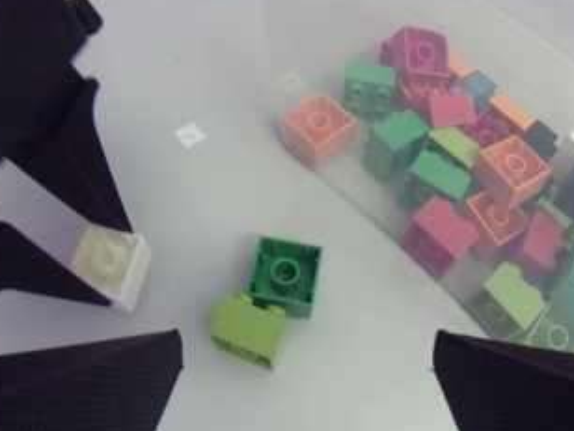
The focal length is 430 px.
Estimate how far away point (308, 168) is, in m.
0.257
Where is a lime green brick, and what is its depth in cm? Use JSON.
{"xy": [245, 327], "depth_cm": 17.6}
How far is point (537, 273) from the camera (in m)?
0.149
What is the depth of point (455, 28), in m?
0.102
